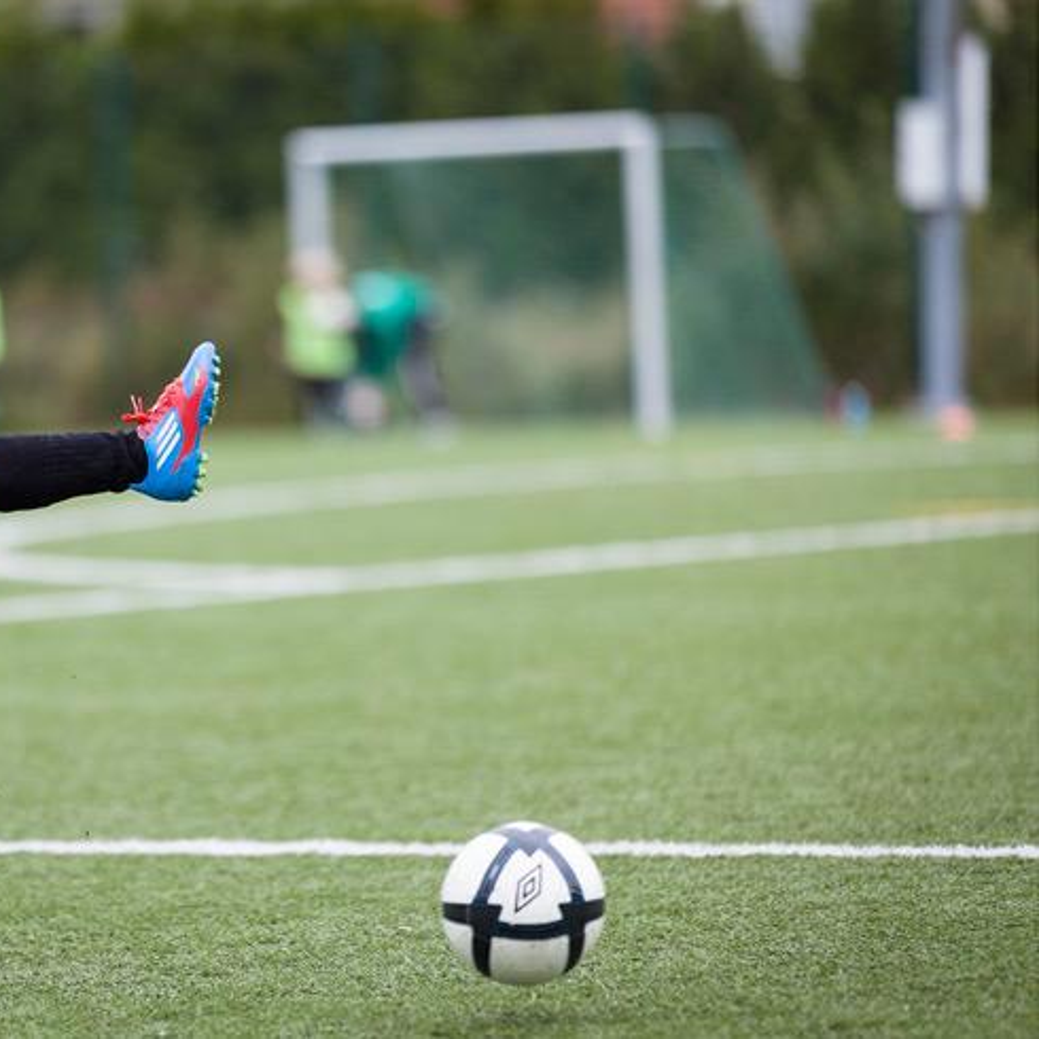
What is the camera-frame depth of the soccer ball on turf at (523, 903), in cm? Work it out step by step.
Edges: (438, 898), (607, 898)
Actual span across the view ≈ 28.9 cm
Apparent span = 607 - 438 = 169 px
Focal length ≈ 4980 px
Depth = focal length * actual span / apparent span = 4980 * 28.9 / 169 = 851.6 cm
